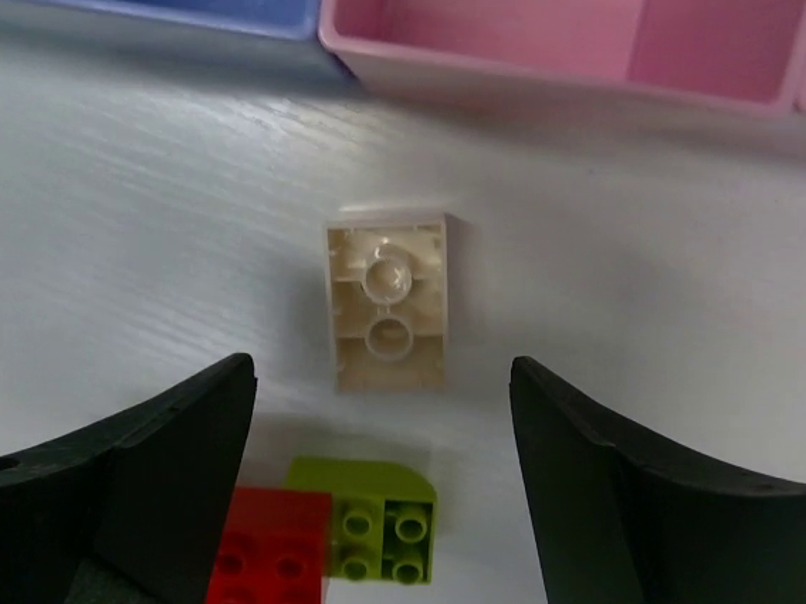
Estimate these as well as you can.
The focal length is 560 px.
Which way should the camera pan to push the chunky red lego located at 270,570 out of the frame as quickly as possible: right or left?
1: left
2: right
2

In normalised coordinates running from -1 at the left edge to +1 at the right edge, is the chunky red lego located at 270,570's horizontal coordinate negative or positive?
1: negative
2: positive
1

